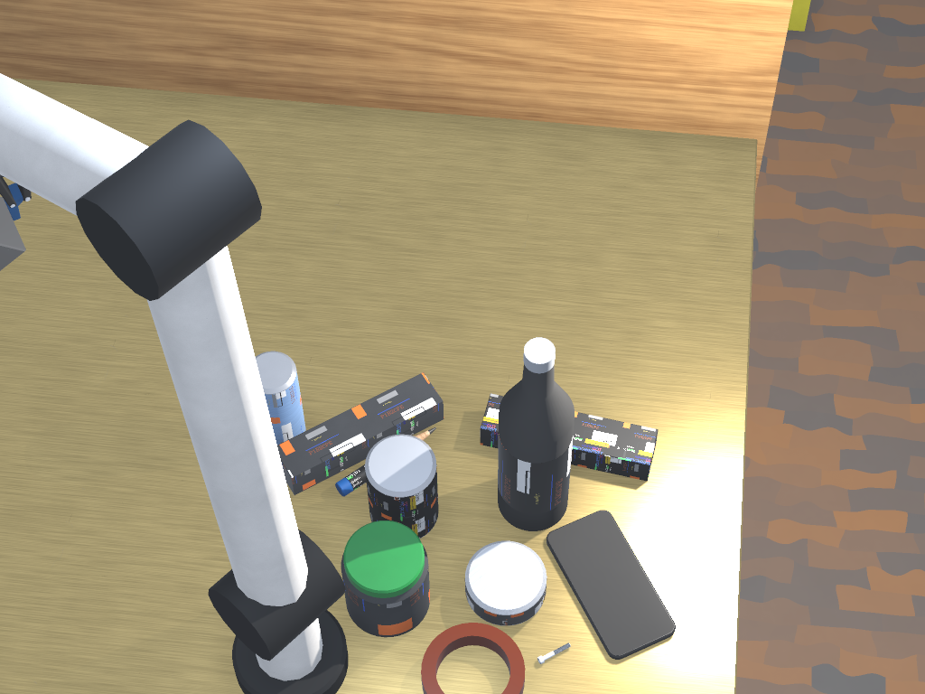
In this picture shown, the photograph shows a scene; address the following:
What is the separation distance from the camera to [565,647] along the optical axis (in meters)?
1.969

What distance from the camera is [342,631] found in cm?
195.2

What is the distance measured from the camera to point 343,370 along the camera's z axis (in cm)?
215.8

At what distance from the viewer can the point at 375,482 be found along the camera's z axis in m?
1.957

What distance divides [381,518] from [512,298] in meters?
0.343

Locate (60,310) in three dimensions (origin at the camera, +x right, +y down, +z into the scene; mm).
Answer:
(-464, -42, 2207)

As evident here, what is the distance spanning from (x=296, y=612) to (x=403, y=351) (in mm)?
462

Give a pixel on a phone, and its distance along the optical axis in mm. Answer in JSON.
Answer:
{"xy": [611, 585], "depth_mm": 2003}

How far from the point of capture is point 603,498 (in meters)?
2.068

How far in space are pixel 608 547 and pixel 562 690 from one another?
0.549ft

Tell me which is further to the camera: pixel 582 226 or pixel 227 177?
pixel 582 226

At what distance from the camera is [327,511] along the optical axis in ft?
6.765

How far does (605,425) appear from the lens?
207.4cm

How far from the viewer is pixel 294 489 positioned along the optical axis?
2.061 m

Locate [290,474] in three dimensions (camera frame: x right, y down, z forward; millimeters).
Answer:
(-184, 137, 2041)

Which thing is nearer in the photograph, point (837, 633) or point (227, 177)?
point (227, 177)

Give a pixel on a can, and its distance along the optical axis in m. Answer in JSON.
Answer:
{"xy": [505, 583], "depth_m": 1.976}

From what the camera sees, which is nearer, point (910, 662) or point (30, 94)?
point (30, 94)

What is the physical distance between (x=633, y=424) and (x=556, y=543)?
15.8 cm
